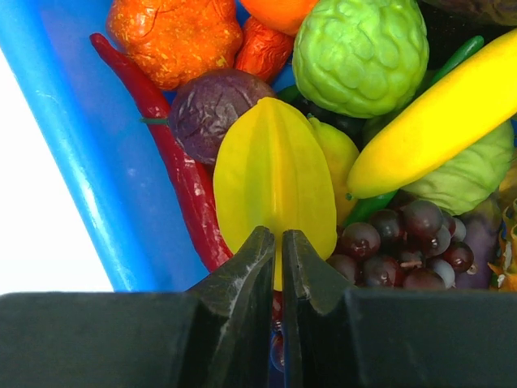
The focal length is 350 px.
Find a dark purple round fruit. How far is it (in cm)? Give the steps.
Position in the image: (359, 243)
Opposite edges: (360, 222), (360, 260)
Span in pixels = 260 - 222 = 38 px
True span ~ 1.9 cm
Distance = focal length * true span / span in pixels = 350 * 1.9 / 38 = 17.5 cm
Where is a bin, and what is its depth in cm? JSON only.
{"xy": [98, 140], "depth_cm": 15.0}
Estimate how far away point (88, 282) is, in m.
0.268
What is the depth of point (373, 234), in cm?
18.3
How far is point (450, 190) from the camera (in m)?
0.206
